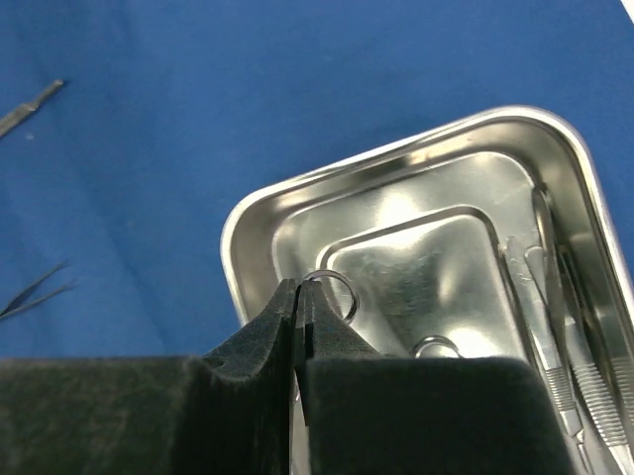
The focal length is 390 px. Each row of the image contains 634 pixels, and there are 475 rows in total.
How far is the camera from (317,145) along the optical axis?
0.716 ft

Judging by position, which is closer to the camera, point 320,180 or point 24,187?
point 320,180

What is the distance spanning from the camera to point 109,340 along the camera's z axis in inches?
9.78

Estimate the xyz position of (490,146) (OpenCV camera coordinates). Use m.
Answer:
(0.085, -0.046, 0.192)

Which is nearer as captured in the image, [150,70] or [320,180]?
[320,180]

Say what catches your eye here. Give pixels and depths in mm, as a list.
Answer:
- scissors (342, 287): 214 mm
- tray (238, 228): 187 mm

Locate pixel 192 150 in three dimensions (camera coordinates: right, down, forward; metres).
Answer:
(-0.076, -0.054, 0.235)

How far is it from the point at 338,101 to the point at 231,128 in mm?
65

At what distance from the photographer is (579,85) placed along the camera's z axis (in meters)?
0.187

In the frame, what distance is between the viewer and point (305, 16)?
219 mm

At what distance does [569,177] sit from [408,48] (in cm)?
10.5

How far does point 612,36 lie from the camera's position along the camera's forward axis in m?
0.184

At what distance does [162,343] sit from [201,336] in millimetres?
27

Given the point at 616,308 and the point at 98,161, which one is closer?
the point at 616,308

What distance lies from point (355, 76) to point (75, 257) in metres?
0.210

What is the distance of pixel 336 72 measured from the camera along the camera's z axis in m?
0.215

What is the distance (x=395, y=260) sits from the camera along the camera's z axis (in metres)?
0.208

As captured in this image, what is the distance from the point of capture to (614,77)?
18.4 centimetres
